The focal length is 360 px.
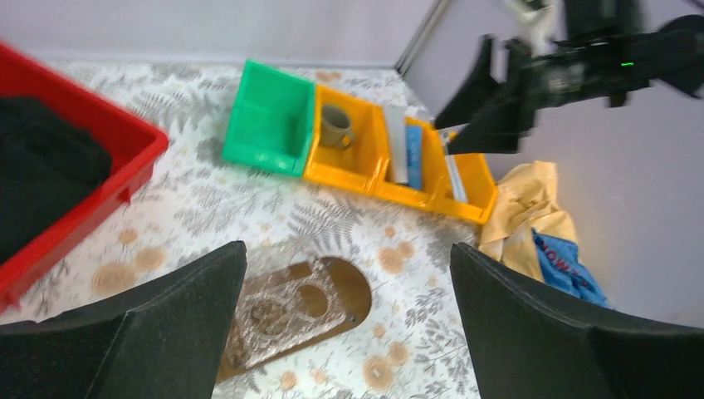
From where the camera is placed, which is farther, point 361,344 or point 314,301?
point 361,344

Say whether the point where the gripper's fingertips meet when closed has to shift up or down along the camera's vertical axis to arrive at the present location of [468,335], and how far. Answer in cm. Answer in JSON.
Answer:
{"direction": "down", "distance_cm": 2.8}

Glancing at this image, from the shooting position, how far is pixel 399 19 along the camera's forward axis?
0.862 metres

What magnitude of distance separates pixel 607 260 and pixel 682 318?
15.0 centimetres

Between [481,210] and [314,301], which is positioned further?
[481,210]

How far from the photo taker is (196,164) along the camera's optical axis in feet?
1.693

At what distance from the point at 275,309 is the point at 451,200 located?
414 millimetres

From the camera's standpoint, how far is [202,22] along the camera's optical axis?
0.615m

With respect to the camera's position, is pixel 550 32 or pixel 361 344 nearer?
pixel 550 32

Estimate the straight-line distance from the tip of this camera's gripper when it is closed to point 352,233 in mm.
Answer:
414

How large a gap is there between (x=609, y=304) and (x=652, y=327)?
33.54 inches

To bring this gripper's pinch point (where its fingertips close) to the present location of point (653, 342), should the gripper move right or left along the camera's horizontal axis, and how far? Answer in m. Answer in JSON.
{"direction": "right", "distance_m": 0.045}

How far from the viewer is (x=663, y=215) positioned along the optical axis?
2.121 feet

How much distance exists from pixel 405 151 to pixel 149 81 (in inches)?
17.53

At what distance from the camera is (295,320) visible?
334 mm

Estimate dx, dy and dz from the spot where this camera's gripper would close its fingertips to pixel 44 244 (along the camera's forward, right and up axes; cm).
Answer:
(15.8, -26.7, -1.7)

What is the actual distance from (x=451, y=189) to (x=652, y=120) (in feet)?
1.219

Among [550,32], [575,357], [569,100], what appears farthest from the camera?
[569,100]

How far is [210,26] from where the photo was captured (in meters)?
0.627

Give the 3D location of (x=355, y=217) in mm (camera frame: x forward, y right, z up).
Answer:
(586, 3, -23)

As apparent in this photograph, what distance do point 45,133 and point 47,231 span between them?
117 millimetres

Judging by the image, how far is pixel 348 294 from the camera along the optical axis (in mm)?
464

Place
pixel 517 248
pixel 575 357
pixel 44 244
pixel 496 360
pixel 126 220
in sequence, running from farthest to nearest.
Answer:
1. pixel 517 248
2. pixel 126 220
3. pixel 44 244
4. pixel 496 360
5. pixel 575 357

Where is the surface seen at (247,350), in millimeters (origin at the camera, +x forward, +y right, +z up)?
(303, -90, -125)

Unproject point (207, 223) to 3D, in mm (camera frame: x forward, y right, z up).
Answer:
(469, -193, -26)

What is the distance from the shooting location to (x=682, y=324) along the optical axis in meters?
0.661

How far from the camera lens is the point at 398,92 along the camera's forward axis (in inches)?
34.98
